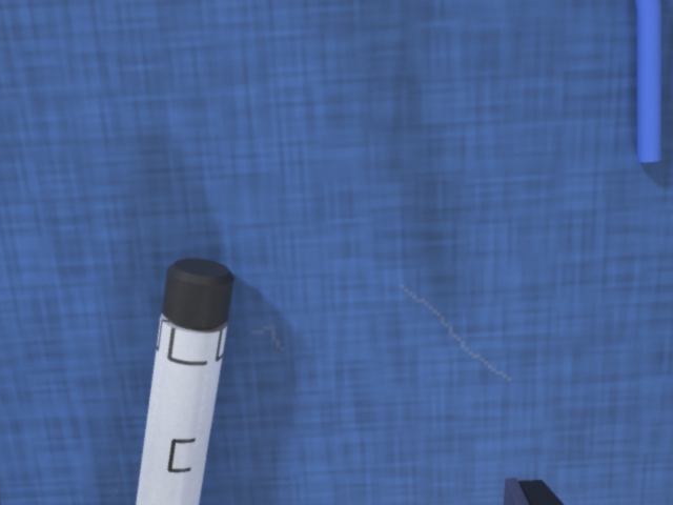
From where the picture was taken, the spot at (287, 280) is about 0.112 m away.
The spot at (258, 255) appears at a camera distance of 0.111 m.
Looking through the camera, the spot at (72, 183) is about 0.107 m away.
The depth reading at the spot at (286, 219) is 0.110 m.
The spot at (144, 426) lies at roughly 0.119 m from the camera.
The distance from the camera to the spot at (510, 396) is 0.119 m.
